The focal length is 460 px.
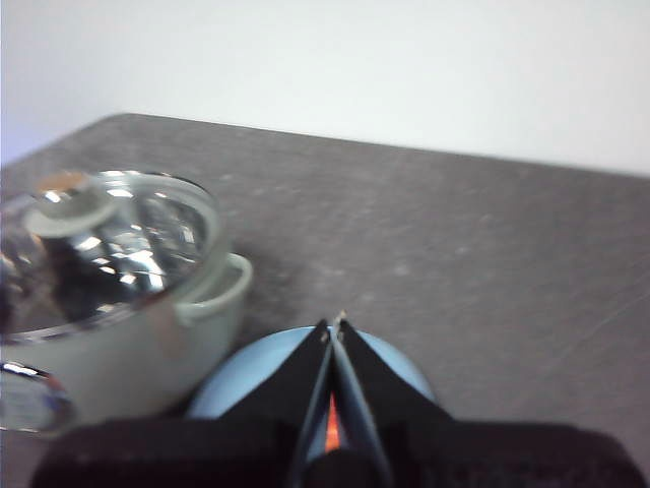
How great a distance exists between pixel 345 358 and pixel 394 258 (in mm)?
476

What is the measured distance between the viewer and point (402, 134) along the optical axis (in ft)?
2.716

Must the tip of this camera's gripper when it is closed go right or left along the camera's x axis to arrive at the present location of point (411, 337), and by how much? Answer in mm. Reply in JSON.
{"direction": "right", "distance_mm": 81}

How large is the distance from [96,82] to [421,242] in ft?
2.741

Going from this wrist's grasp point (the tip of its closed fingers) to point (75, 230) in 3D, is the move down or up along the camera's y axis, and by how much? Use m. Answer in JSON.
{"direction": "up", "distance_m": 0.036}

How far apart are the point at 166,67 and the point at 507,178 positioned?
691 millimetres

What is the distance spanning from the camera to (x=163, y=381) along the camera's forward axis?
0.369 m

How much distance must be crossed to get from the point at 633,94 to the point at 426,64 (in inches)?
11.94

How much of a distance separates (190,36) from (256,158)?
277 mm

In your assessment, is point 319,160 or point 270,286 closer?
point 270,286

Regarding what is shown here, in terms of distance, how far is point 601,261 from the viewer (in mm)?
549

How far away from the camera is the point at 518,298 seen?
1.663 feet

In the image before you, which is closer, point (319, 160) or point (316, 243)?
point (316, 243)

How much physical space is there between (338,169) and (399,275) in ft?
0.935

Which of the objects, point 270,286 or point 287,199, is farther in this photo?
point 287,199

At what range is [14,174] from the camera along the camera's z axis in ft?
2.645

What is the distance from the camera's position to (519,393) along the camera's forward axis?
412 mm

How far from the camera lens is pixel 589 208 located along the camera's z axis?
2.093 feet

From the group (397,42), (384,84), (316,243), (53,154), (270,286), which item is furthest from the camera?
(53,154)

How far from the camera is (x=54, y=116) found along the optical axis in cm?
111.7

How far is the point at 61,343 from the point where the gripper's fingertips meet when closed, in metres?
0.255

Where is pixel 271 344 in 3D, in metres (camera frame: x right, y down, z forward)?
(-0.060, 0.098, 0.445)

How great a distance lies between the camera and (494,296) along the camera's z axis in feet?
1.675

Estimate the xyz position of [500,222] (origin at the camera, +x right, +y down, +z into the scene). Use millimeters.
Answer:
(227, -28, 624)

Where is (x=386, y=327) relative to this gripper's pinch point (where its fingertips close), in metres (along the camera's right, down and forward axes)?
(0.056, 0.064, 0.349)

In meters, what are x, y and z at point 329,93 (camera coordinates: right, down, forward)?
(-0.007, -0.272, 0.833)

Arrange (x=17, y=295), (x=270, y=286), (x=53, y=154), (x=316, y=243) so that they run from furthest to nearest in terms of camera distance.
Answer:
(x=53, y=154)
(x=316, y=243)
(x=270, y=286)
(x=17, y=295)
